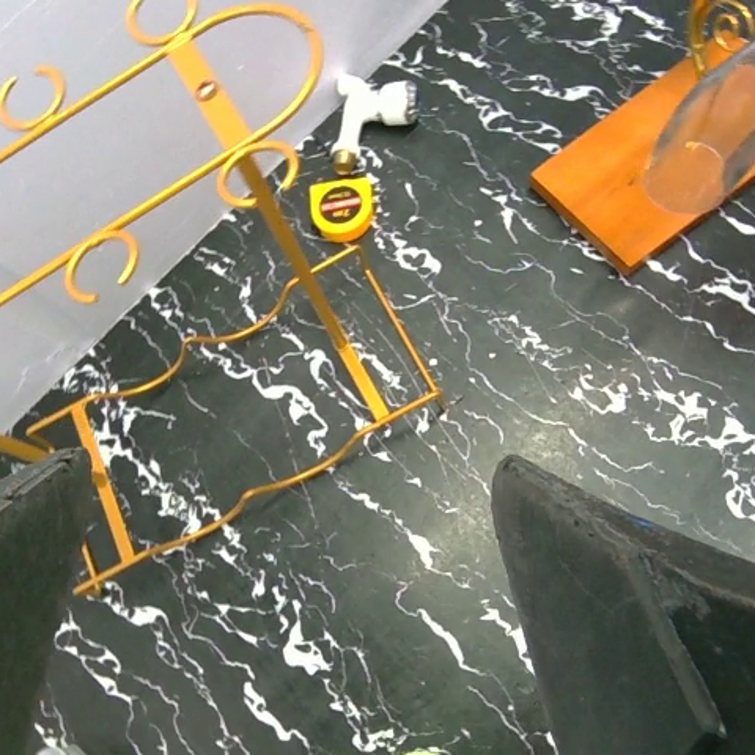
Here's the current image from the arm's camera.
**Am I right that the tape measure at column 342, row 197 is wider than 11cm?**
No.

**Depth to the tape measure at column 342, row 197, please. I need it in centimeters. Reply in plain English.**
Somewhere near 62.9cm.

